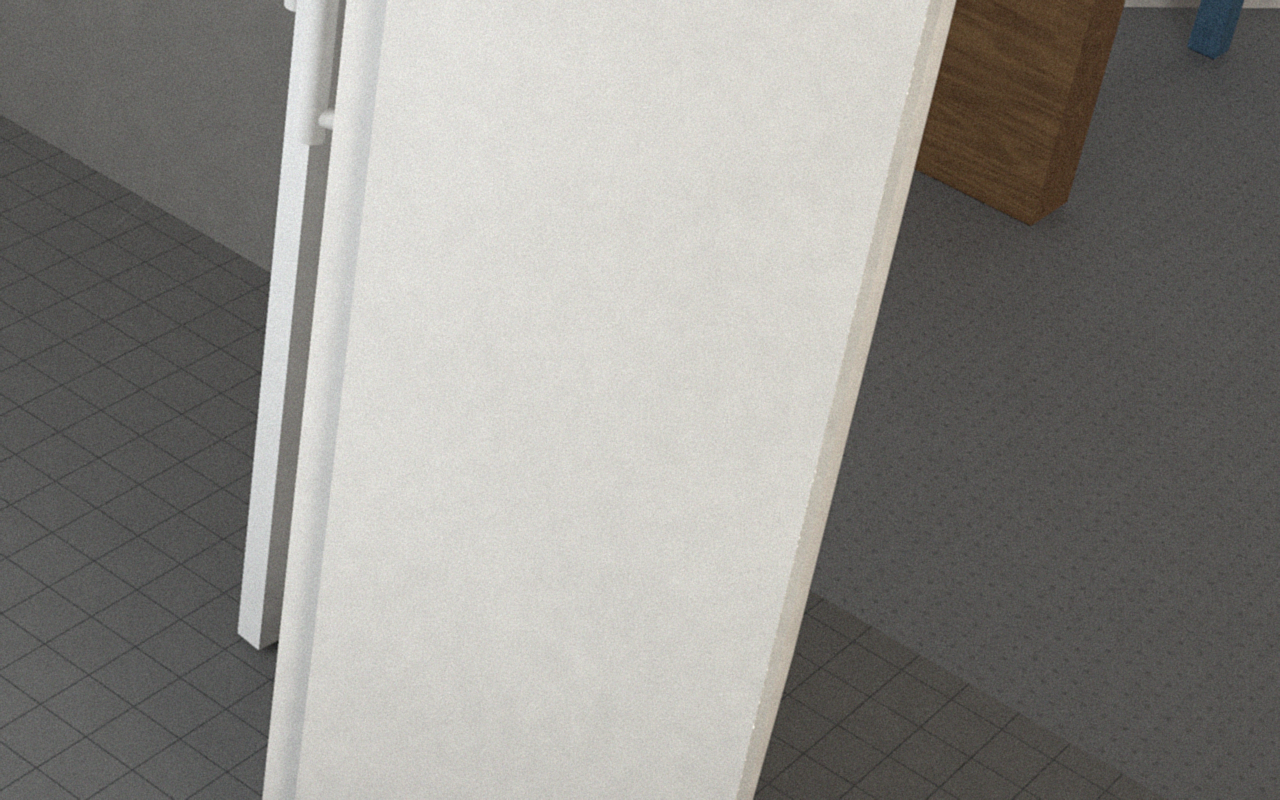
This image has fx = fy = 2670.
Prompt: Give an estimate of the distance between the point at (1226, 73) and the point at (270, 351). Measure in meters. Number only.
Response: 2.82

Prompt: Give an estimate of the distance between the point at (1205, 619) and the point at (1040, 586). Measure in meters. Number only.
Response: 0.17

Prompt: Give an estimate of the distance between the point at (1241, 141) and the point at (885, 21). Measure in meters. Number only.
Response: 2.85

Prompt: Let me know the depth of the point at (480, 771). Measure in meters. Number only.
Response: 0.97

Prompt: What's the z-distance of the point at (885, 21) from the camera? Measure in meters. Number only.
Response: 0.78

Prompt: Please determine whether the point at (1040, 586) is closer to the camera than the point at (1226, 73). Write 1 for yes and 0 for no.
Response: 1

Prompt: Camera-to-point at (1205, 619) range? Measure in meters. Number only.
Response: 2.66

